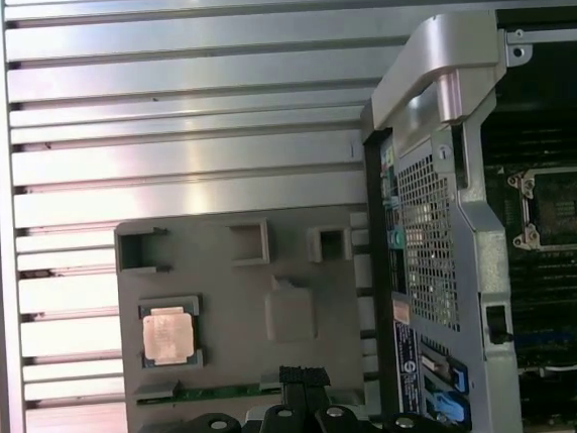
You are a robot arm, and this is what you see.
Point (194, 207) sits 0.37 metres from the camera.
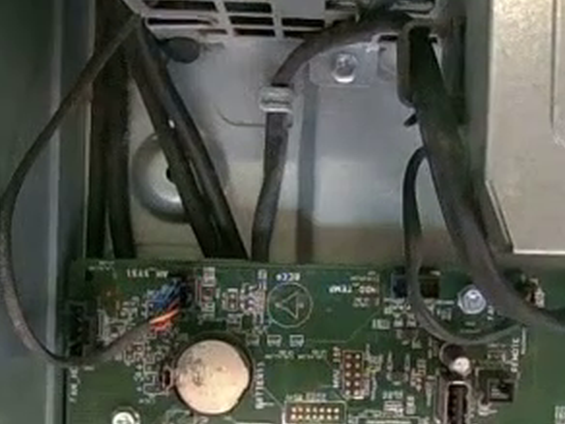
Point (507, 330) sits 0.21 metres from the camera.
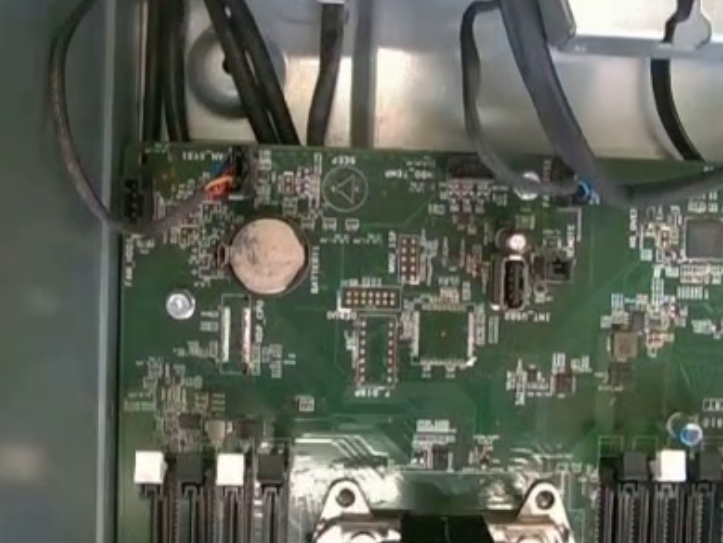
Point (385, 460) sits 0.21 metres from the camera.
